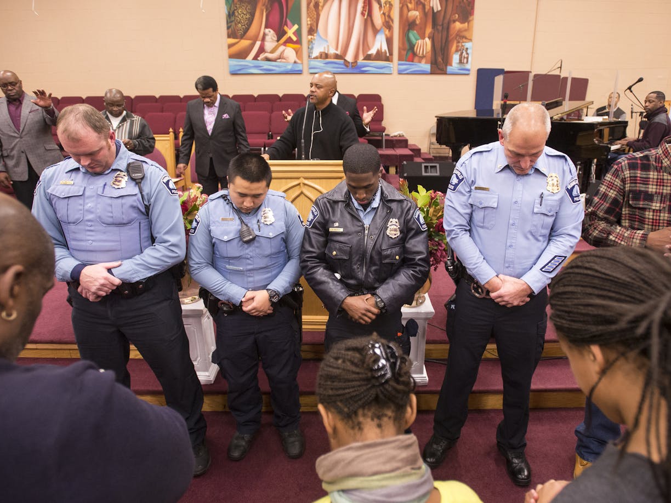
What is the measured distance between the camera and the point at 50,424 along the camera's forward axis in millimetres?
744

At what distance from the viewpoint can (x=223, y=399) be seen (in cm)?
286

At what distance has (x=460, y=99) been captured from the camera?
990 cm

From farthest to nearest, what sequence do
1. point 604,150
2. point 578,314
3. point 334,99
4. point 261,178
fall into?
point 604,150
point 334,99
point 261,178
point 578,314

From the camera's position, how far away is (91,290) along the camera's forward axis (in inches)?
79.0

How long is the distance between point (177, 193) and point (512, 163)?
5.20ft

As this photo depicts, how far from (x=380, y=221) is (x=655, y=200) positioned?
4.02ft

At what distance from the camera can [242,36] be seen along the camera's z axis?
30.8ft

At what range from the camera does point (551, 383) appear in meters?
2.79

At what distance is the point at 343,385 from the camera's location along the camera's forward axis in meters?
1.06

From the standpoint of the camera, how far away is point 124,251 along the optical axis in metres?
2.13

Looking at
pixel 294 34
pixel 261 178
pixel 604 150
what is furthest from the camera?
pixel 294 34

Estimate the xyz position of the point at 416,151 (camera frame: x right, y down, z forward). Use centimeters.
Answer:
(154, -190, 864)

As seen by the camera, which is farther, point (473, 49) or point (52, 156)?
point (473, 49)

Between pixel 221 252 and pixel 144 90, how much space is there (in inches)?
357

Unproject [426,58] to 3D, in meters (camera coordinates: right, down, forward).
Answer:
(1.91, -4.06, 9.57)

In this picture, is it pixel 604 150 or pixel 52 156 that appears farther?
pixel 604 150

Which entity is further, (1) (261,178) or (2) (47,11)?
(2) (47,11)

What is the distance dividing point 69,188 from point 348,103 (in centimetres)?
286

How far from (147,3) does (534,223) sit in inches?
391

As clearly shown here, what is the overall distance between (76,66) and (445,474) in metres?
10.7

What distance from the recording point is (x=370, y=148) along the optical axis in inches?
83.2

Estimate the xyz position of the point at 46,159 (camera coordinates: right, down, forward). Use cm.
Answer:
(-283, -90, 460)
